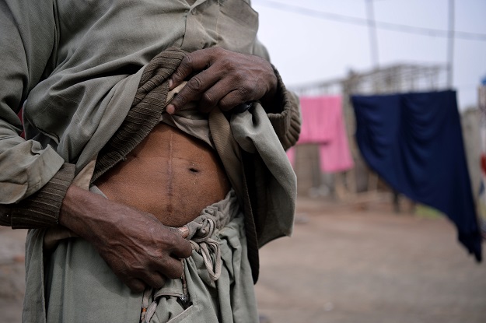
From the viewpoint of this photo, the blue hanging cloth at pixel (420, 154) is 14 feet away.
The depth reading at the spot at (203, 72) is 4 feet.
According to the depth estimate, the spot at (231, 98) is 4 feet from the camera.
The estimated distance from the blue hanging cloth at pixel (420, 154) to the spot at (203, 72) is 10 feet.
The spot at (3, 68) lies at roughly 4 feet from the camera.
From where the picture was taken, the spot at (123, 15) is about 4 feet away.
